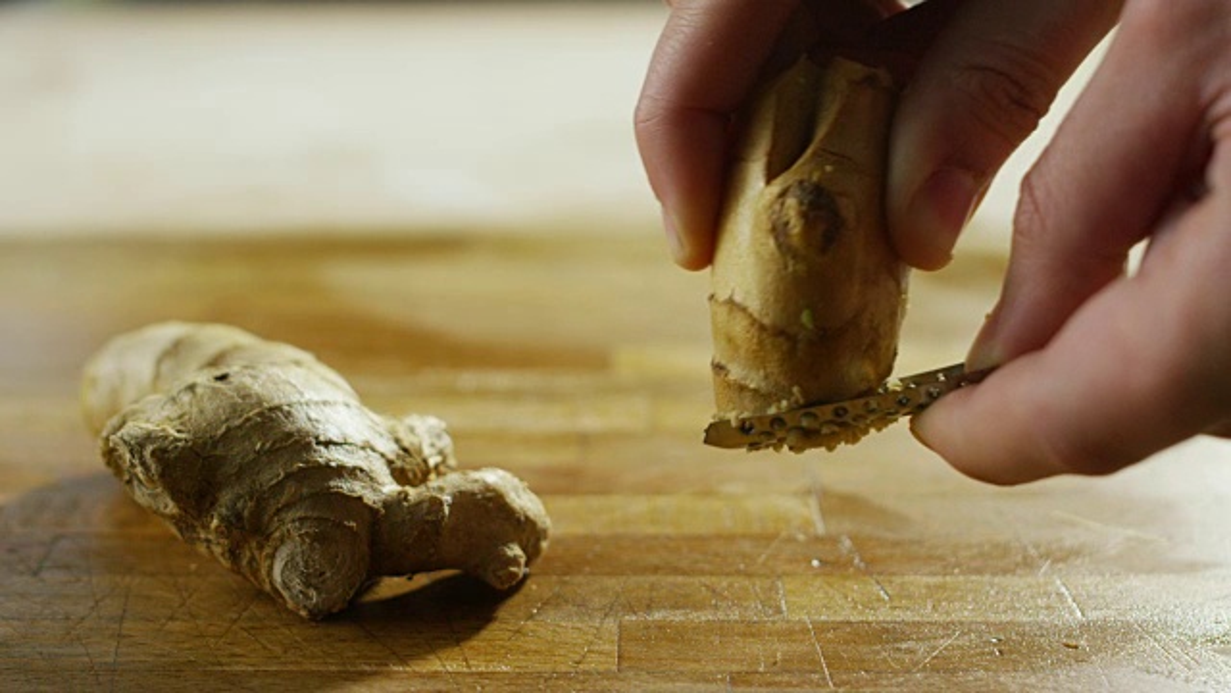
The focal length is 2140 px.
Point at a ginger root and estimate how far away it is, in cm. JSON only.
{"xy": [295, 470], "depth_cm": 39.7}
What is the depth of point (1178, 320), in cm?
32.2
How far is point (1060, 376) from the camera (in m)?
0.336
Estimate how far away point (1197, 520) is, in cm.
43.3
